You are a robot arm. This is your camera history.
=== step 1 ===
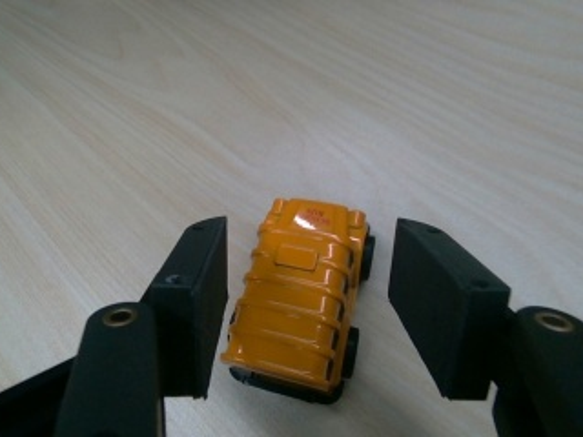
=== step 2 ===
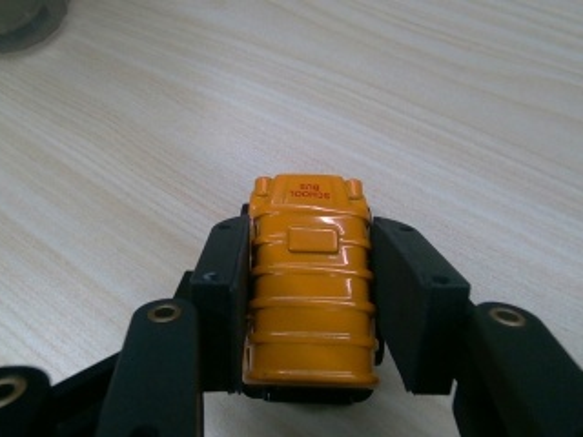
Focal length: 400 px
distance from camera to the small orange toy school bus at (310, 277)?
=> The camera sees the small orange toy school bus at (310, 277) at a depth of 9.1 centimeters.
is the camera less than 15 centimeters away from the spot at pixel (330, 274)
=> Yes.
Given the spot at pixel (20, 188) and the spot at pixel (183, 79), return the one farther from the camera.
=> Comparing the spot at pixel (183, 79) and the spot at pixel (20, 188), the more distant object is the spot at pixel (183, 79).
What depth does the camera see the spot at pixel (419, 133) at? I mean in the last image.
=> The camera is separated from the spot at pixel (419, 133) by 15.4 centimeters.
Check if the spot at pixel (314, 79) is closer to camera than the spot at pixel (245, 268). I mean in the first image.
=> No.
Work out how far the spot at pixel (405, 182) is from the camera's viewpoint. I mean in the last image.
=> The camera depth at the spot at pixel (405, 182) is 14.5 centimeters.
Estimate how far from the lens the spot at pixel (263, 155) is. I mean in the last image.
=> The camera is separated from the spot at pixel (263, 155) by 15.0 centimeters.
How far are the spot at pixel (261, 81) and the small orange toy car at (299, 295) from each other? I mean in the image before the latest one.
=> Measured point to point, the spot at pixel (261, 81) and the small orange toy car at (299, 295) are 12.2 centimeters apart.
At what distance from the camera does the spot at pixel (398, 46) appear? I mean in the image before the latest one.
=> Along the camera's viewing axis, the spot at pixel (398, 46) is 19.5 centimeters out.
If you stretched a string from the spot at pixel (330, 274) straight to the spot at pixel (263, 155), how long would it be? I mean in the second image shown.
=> The vector from the spot at pixel (330, 274) to the spot at pixel (263, 155) has a length of 7.1 centimeters.
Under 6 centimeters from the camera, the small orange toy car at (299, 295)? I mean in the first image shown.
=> No.
